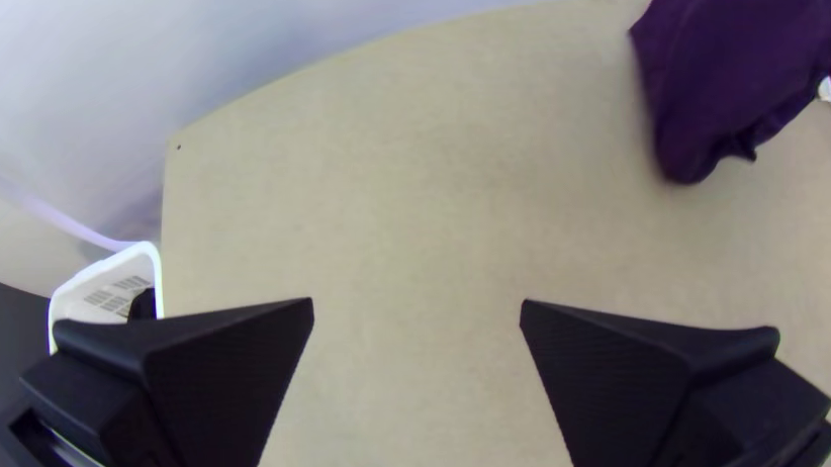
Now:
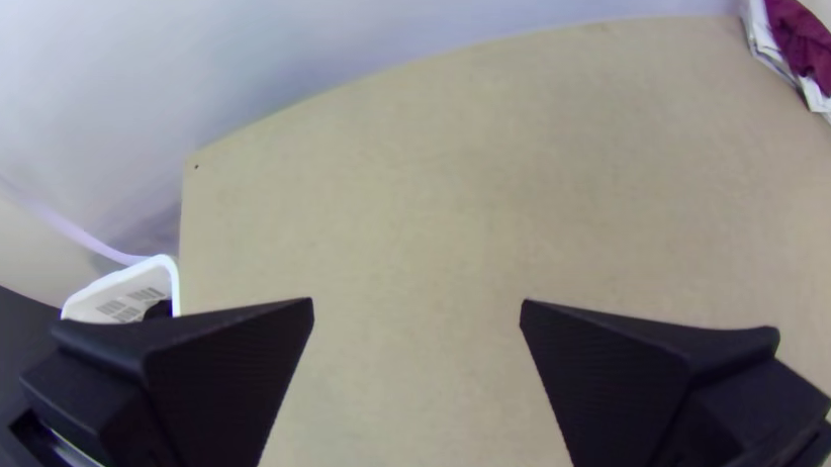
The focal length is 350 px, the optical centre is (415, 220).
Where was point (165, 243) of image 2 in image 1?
[151, 227]
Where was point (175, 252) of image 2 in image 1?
[158, 239]
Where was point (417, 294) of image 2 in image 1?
[411, 284]
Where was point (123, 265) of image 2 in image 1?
[110, 251]
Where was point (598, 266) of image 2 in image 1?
[606, 255]
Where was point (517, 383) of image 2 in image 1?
[518, 380]
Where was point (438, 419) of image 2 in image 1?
[434, 419]
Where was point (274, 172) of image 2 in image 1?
[258, 151]
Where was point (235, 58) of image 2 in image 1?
[217, 32]
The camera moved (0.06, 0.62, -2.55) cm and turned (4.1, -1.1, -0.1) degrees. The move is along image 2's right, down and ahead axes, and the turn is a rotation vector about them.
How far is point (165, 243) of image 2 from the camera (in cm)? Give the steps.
Same point in image 1: (151, 227)
Lens distortion: too large to triangulate
Depth: about 63.1 cm
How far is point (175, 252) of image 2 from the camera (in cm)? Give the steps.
Same point in image 1: (158, 239)
Lens distortion: too large to triangulate
Depth: about 66.6 cm
